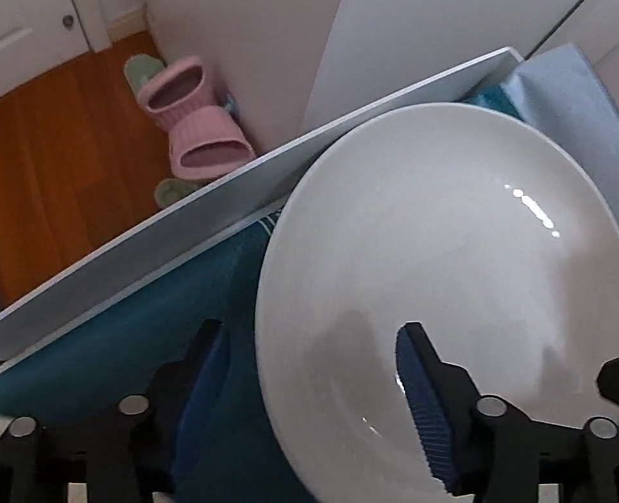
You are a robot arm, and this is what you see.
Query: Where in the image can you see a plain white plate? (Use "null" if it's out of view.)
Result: [448, 300]
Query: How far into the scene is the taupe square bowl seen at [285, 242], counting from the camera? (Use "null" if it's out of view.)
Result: null
